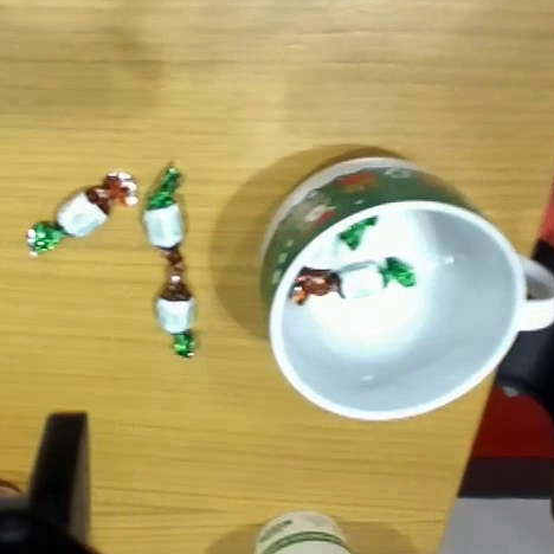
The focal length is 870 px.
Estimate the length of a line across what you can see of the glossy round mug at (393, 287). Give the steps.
Actual size ≈ 11.7 cm
Endpoints: (301, 393), (468, 203)
Size in the image = √((468 − 301)² + (393 − 203)²) = 253 px
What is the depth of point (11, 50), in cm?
41.7
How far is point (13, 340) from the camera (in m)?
0.50
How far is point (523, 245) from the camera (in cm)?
48.3
